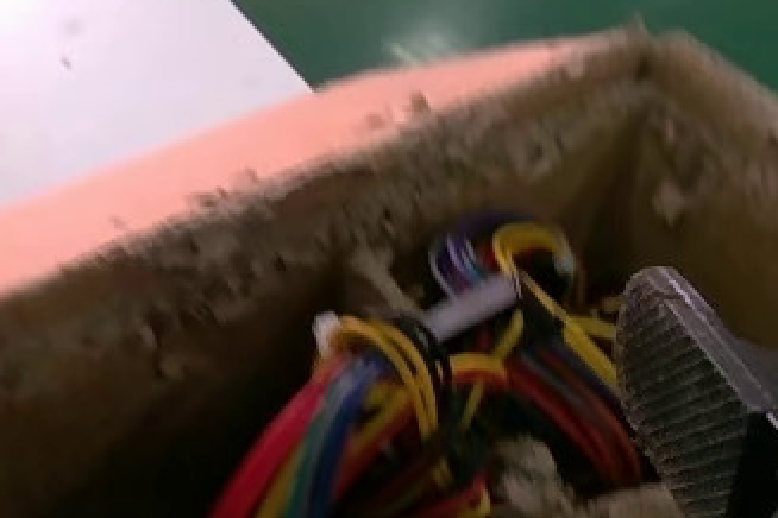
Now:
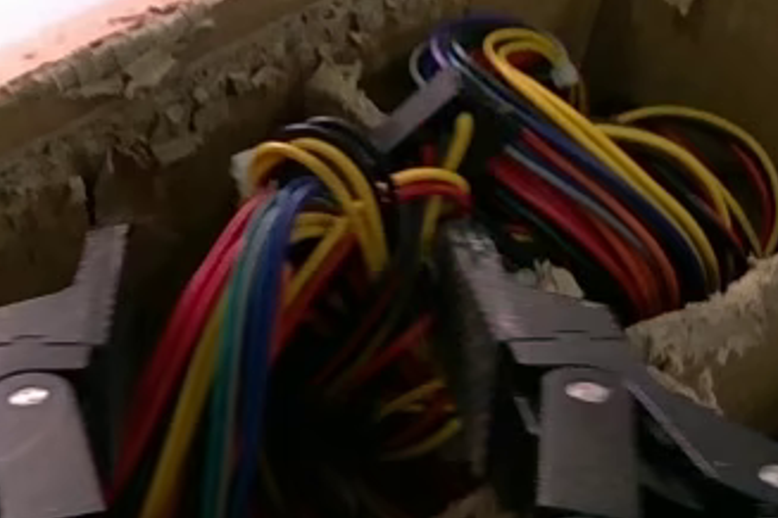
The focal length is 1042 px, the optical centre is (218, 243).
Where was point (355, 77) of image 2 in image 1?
[386, 261]
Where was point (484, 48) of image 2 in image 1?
[492, 244]
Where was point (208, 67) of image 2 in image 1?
[263, 246]
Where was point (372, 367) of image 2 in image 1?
[377, 511]
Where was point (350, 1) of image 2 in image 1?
[385, 197]
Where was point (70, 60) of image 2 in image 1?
[153, 236]
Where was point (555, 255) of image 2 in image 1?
[537, 430]
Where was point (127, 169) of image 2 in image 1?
[190, 326]
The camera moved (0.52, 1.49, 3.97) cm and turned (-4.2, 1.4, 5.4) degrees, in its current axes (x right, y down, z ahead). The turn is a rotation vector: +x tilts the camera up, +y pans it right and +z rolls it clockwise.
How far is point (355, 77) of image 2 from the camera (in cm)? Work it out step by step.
Same point in image 1: (386, 261)
Lens distortion: small
With the camera's turn undone = (386, 261) rotated by (4.2, -1.4, -5.4) degrees = (358, 170)
Shift in y = 170 - 77 = 93 px
Pixels from centre = 170 - 243 = -73 px
Depth = (focal length * move down - pixels from centre * move ahead) / shift = (1042 * 1.49 - (-73) * 3.97) / 93 = (1552.58 - (-289.81)) / 93 = 1842.39 / 93 = 19.8 cm
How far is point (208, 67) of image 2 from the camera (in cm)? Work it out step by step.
Same point in image 1: (263, 246)
Lens distortion: small
With the camera's turn undone = (263, 246) rotated by (4.2, -1.4, -5.4) degrees = (234, 167)
Shift in y = 167 - 67 = 100 px
Pixels from centre = 167 - 243 = -76 px
Depth = (focal length * move down - pixels from centre * move ahead) / shift = (1042 * 1.49 - (-76) * 3.97) / 100 = (1552.58 - (-301.72)) / 100 = 1854.3 / 100 = 18.5 cm
